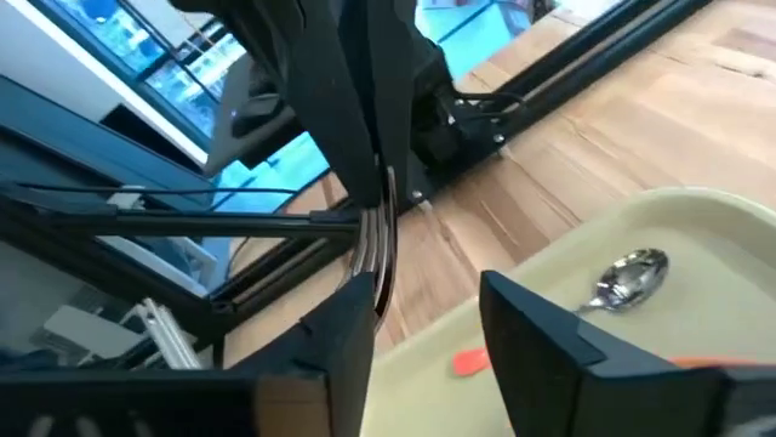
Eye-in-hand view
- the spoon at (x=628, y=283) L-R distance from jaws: 6.2 inches to the right.
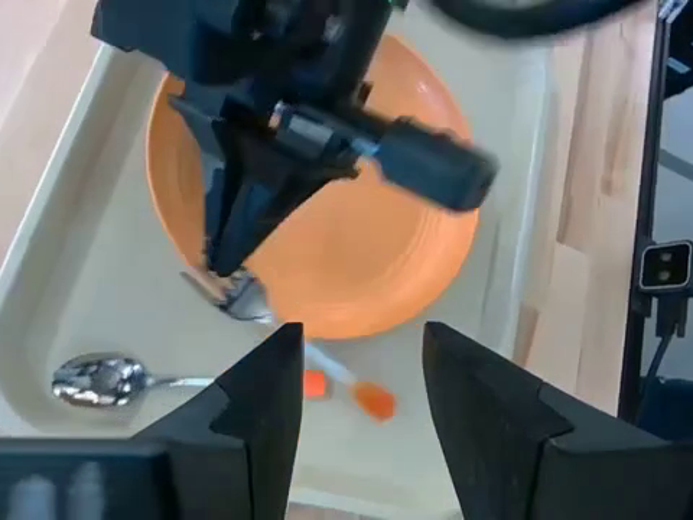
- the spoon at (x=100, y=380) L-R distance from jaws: 6.0 inches to the left.
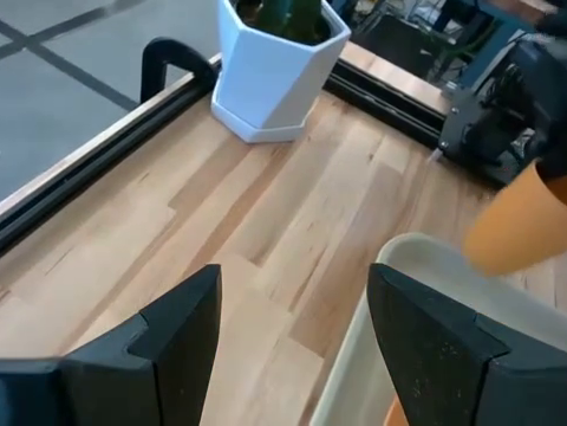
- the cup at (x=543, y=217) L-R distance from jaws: 8.5 inches to the right.
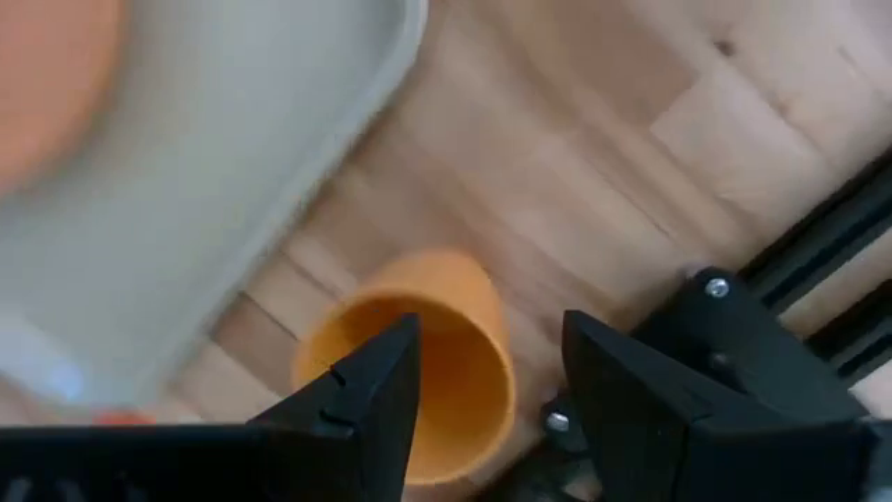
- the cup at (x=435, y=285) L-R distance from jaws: 0.7 inches to the left.
